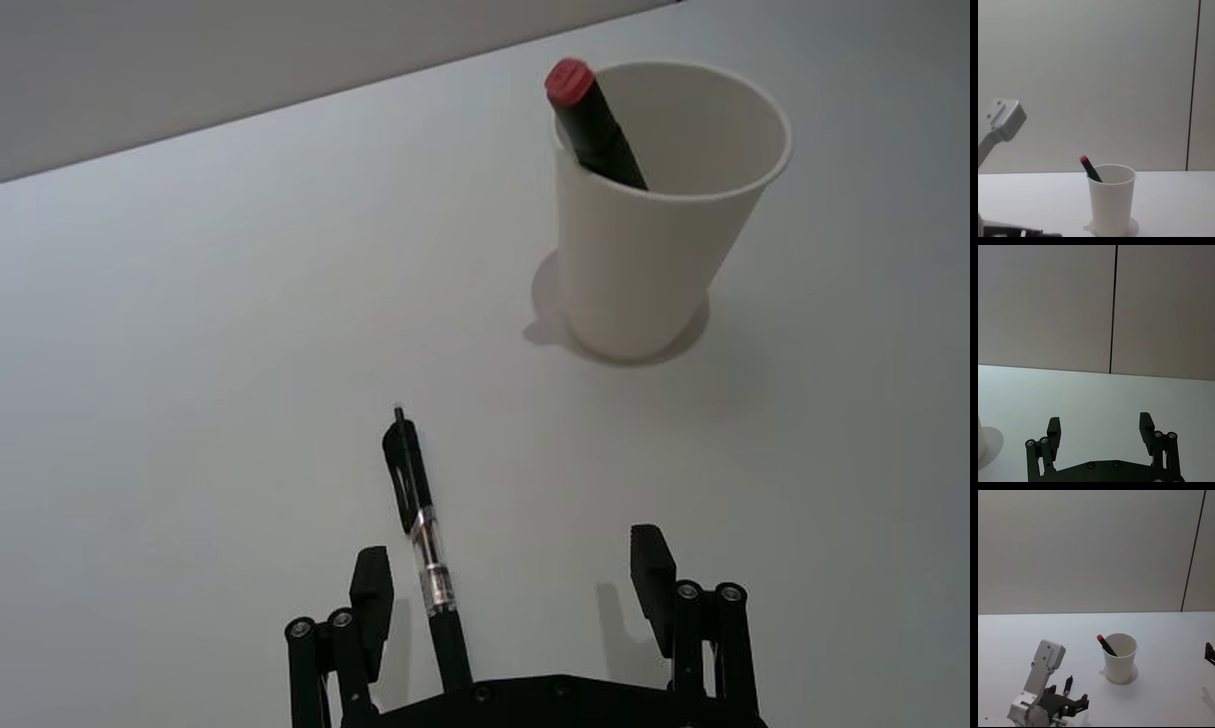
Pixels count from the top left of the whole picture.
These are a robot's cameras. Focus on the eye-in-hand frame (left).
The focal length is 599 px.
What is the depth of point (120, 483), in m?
0.301
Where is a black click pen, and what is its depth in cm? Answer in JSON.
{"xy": [416, 523], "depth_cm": 28.7}
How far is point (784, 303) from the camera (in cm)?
36.7
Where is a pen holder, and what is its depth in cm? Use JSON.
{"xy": [661, 227], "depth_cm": 23.7}
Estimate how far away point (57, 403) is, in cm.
31.7
